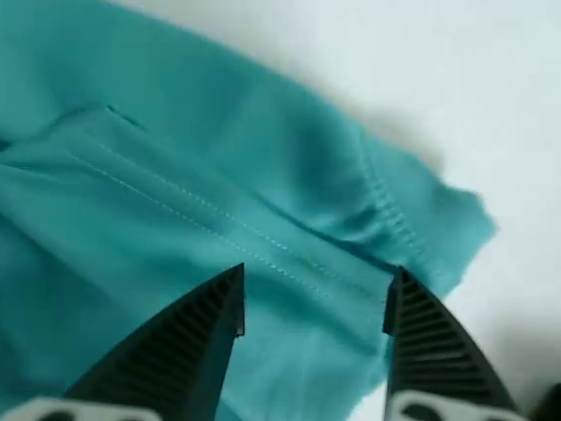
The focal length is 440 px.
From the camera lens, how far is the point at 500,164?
180 millimetres

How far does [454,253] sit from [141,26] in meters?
0.138

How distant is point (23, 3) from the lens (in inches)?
5.75

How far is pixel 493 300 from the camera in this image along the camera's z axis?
18.2 centimetres

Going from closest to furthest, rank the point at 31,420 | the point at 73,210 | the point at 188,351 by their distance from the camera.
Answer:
the point at 31,420 → the point at 188,351 → the point at 73,210

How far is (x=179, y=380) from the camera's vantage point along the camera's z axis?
8.8 cm

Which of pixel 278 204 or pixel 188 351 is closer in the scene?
pixel 188 351

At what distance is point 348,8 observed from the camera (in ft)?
0.556

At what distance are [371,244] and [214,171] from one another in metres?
0.062

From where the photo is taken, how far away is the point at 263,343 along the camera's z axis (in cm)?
16.2

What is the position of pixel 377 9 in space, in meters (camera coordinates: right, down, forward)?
(0.037, -0.076, 0.171)

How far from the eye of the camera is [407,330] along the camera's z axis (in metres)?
0.101

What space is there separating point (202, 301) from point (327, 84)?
98 millimetres

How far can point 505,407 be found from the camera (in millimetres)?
77

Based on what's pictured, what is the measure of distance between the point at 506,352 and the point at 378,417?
0.060 meters

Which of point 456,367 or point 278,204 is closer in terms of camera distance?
point 456,367

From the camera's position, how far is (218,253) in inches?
6.25

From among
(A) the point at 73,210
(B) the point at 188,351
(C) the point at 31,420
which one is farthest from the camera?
(A) the point at 73,210

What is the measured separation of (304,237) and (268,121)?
1.72 inches

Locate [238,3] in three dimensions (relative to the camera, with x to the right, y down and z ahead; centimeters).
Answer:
(-1.5, -7.6, 16.4)

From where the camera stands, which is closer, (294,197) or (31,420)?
(31,420)

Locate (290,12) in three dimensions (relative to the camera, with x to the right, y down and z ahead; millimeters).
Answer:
(4, -74, 167)

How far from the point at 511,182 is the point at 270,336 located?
0.374 ft
